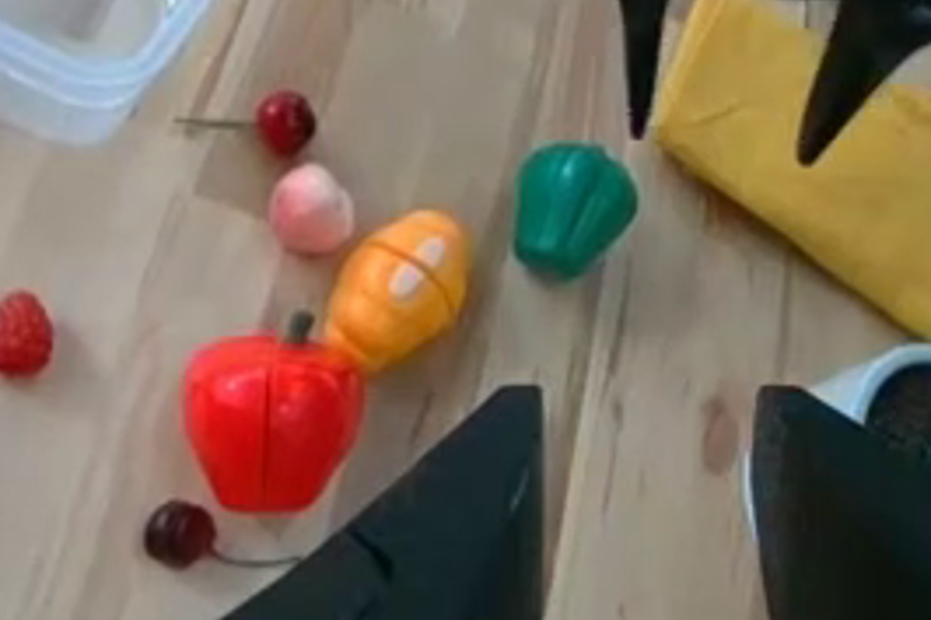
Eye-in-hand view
Width across the red pepper, please. Give it in centimeters. Reply in plain English.
I'd estimate 5.5 centimeters.

how far the red pepper at (271, 390) from the red cherry at (281, 117)
Give it in centimeters. Reply in plain English.
12.0 centimeters or so.

How far away does the raspberry at (15, 331) sit from the point where this was shot in centimeters? Reply in plain English.
36.3 centimeters from the camera.

Which one is deeper in the image, the red pepper or the red cherry at (281, 117)? Reply in plain English.
The red cherry lies farther out.

